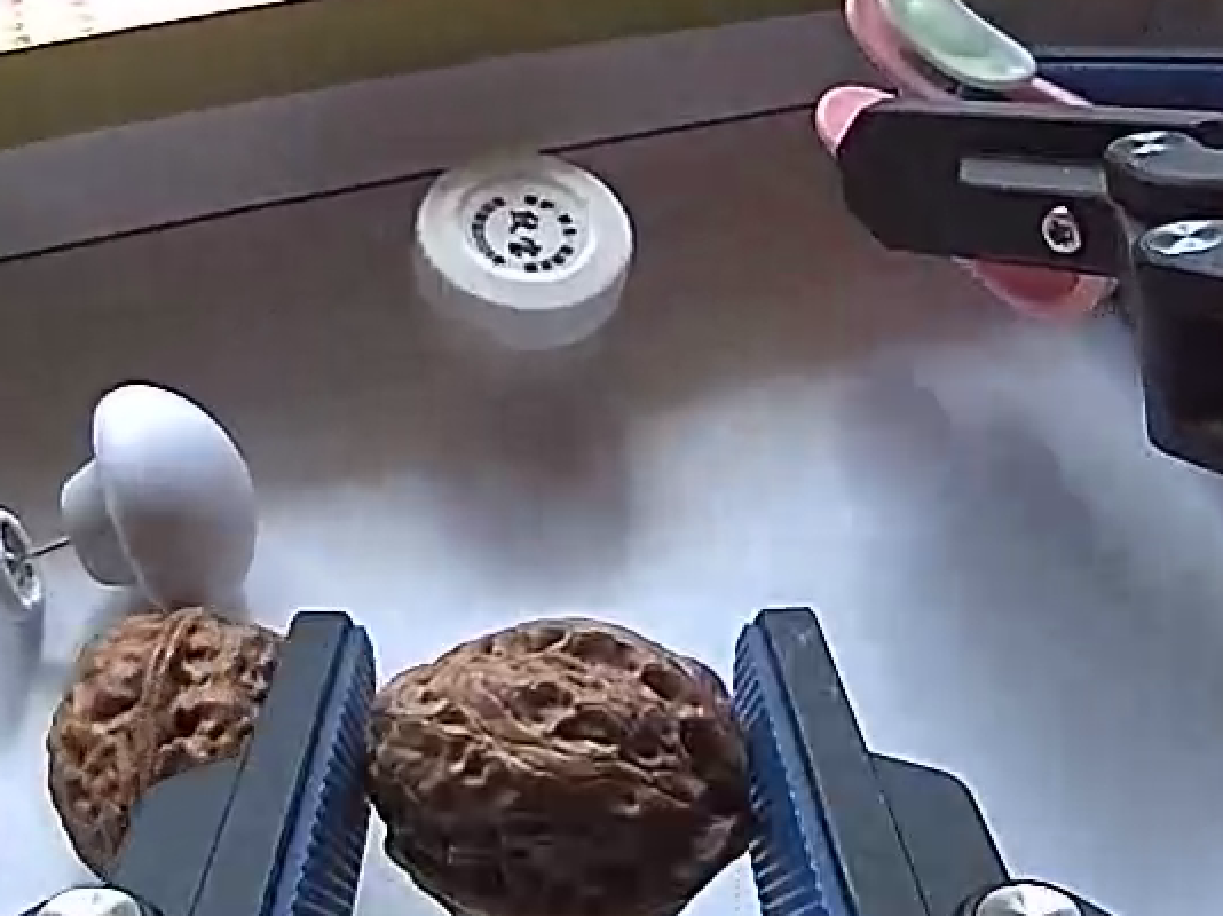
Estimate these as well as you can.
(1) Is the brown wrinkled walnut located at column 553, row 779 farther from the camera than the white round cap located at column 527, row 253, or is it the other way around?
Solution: The white round cap
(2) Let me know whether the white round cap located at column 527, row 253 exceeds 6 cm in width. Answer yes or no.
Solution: No
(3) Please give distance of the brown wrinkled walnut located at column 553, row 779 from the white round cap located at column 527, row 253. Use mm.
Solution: ~83 mm
